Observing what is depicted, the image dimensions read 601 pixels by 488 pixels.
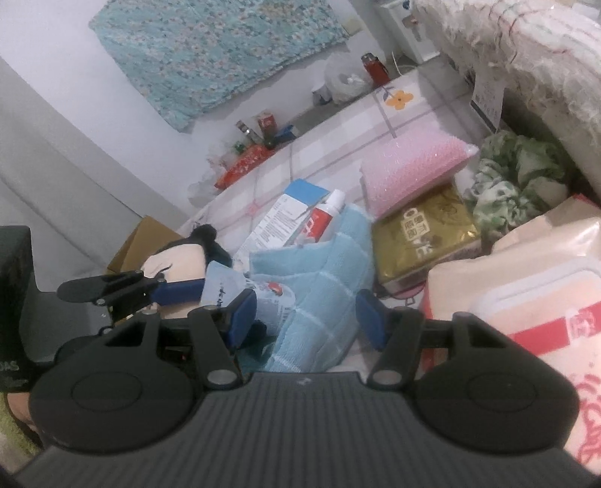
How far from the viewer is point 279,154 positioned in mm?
428

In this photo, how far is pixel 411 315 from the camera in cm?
8.9

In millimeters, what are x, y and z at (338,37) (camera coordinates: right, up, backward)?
(182, 1059, -1250)

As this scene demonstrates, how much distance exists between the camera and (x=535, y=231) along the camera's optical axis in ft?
0.354

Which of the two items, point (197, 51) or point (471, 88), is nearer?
point (471, 88)

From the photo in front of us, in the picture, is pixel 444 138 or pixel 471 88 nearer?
pixel 444 138

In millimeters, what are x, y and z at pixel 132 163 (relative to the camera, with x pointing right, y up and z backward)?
(-956, 380, -1301)

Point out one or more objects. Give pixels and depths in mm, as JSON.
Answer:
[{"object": "blue cloth", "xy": [319, 285], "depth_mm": 160}]

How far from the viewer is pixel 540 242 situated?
0.094m

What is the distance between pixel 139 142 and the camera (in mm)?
1380

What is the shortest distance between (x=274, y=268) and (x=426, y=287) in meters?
0.139

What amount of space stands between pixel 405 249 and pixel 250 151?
1.409 m

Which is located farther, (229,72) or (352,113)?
(229,72)

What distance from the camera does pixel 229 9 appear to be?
3.693 feet

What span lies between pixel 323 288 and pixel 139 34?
1.887 metres

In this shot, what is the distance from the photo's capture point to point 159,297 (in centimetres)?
19.6

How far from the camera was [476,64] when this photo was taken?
159 millimetres

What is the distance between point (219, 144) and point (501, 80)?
5.393 feet
